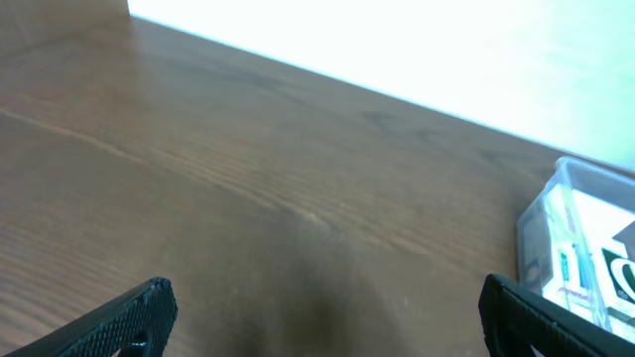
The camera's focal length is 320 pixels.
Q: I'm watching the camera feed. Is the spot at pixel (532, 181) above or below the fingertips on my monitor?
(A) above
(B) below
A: A
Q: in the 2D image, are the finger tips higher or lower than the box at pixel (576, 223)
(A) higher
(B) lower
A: B
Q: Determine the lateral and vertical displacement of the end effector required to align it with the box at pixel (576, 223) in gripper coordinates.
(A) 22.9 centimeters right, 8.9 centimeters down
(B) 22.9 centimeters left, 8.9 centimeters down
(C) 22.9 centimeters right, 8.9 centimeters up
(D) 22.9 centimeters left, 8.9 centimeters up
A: A
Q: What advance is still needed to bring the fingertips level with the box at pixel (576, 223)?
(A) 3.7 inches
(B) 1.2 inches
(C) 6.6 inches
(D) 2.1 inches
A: C
